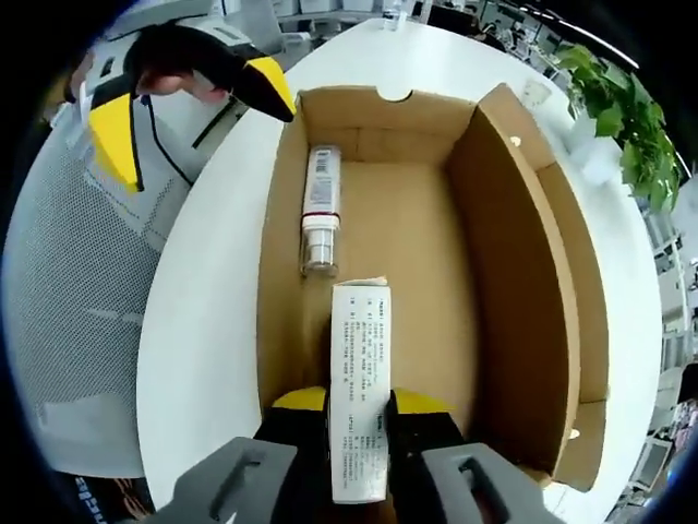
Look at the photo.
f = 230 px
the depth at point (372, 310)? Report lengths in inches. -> Approx. 4.1 in
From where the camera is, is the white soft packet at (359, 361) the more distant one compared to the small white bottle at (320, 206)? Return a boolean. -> False
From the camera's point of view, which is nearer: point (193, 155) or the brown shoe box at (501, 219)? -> The brown shoe box at (501, 219)
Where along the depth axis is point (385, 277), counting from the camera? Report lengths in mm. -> Approx. 180 mm
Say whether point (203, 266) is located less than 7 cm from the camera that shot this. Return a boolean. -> False
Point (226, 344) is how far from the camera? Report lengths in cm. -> Approx. 15.9 cm
